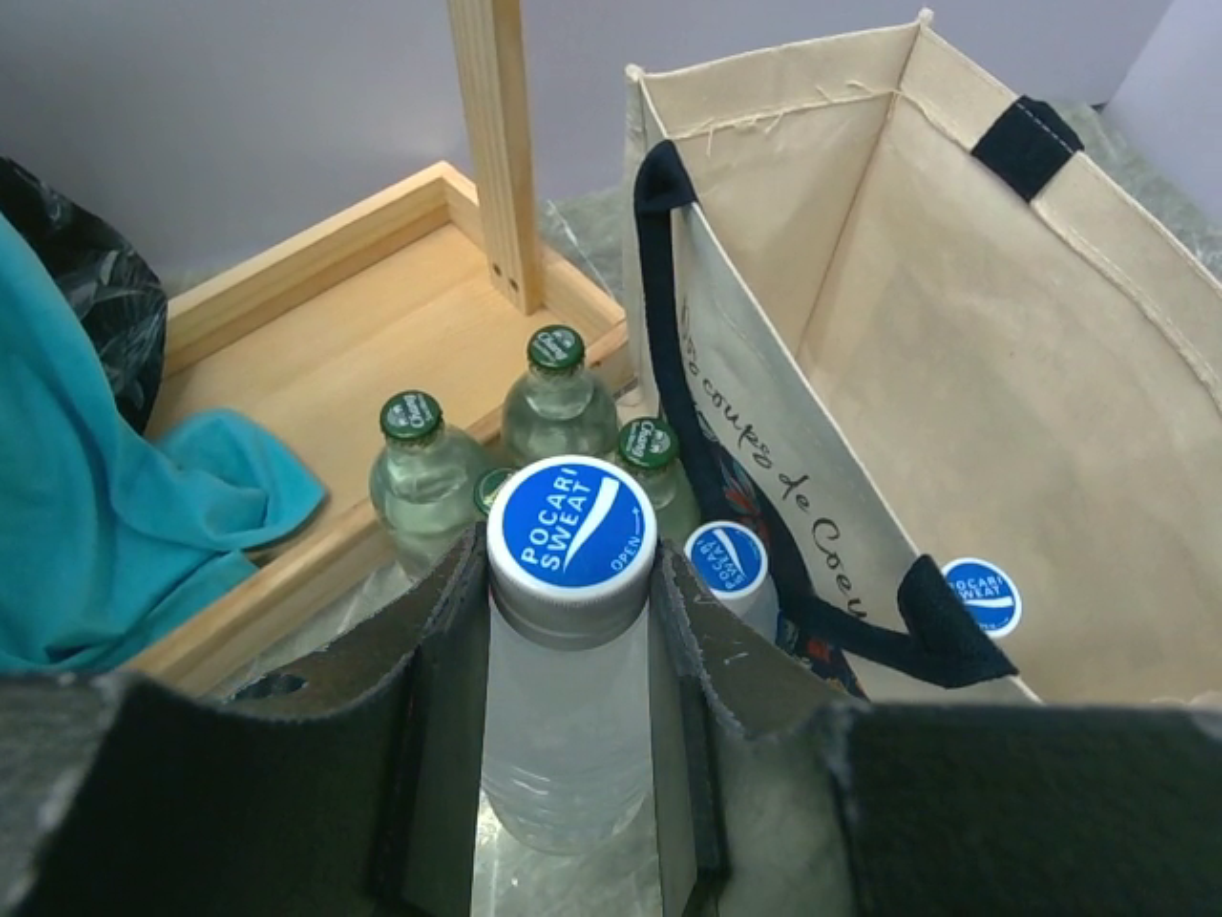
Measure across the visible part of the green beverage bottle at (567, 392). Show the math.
Physical size ≈ 5.2 cm
Edge pixels: (506, 398), (605, 389)
Size in pixels = √((605 − 506)² + (398 − 389)²) = 99 px
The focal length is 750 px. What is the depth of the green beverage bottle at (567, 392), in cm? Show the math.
Distance = focal length × physical size ÷ size in pixels = 750 × 5.2 ÷ 99 = 39.4 cm
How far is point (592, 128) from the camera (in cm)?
61.6
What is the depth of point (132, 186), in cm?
53.9
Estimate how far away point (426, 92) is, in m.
0.551
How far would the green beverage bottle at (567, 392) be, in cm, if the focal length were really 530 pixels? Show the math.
Distance = focal length × physical size ÷ size in pixels = 530 × 5.2 ÷ 99 = 27.8 cm
